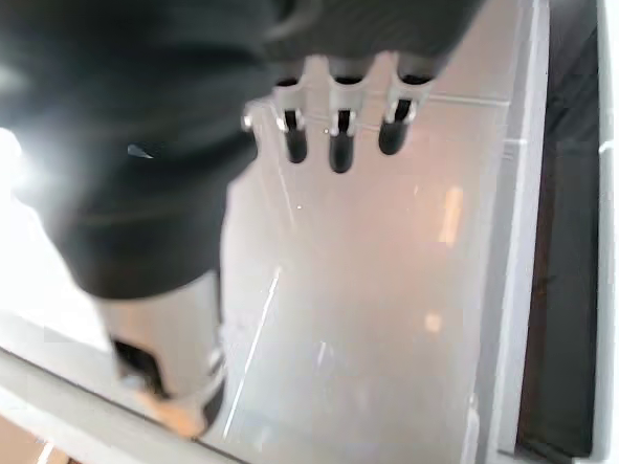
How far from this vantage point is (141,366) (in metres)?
0.07

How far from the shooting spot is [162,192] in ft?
0.17

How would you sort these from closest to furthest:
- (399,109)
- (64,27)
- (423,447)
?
(64,27), (399,109), (423,447)

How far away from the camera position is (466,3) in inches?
2.65

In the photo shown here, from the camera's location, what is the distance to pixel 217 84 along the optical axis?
0.168 ft

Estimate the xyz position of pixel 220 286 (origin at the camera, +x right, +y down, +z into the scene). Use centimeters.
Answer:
(-2.2, 1.3, 7.9)

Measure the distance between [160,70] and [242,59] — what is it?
1.3 centimetres

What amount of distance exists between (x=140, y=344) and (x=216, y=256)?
25 mm

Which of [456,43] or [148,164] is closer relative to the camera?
[148,164]

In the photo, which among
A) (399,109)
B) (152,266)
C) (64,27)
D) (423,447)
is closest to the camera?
(64,27)

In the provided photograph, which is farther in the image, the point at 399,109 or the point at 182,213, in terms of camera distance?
the point at 399,109

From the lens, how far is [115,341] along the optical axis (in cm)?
6.8

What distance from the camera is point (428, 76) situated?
129 millimetres

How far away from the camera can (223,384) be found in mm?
93

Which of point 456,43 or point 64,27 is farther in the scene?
point 456,43

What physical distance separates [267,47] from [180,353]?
66 millimetres

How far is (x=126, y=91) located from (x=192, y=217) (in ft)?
0.07

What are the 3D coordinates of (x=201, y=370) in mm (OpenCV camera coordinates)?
(-27, 35, 80)

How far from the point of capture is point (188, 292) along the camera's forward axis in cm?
6.7

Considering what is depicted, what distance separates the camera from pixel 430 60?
0.08 meters

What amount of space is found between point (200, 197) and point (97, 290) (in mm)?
27

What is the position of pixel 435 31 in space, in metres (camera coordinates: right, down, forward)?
(0.026, -0.042, 0.072)
